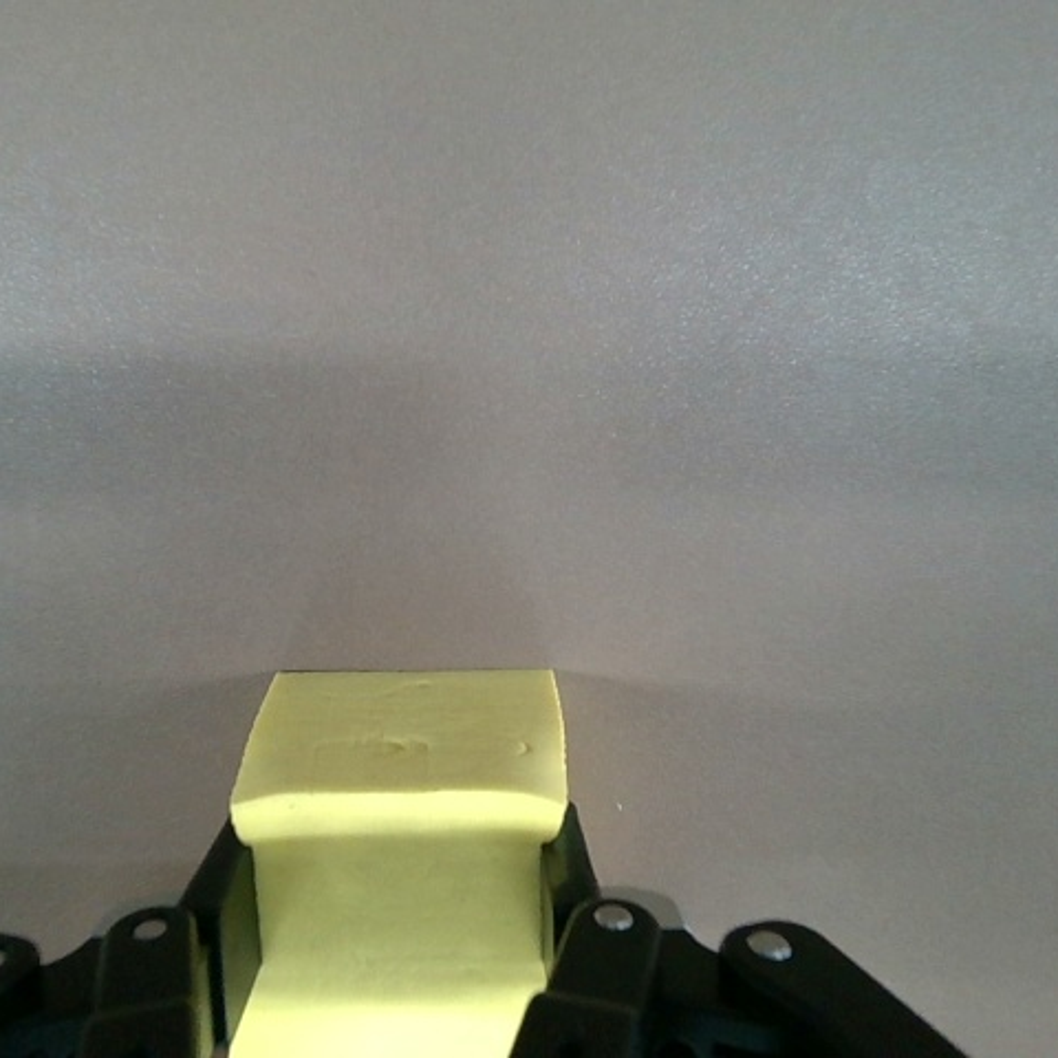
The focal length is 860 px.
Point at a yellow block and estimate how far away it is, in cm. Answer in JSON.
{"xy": [397, 805], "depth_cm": 13.5}
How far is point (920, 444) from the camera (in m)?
0.18
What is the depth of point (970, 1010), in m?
0.21
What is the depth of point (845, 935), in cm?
20.6
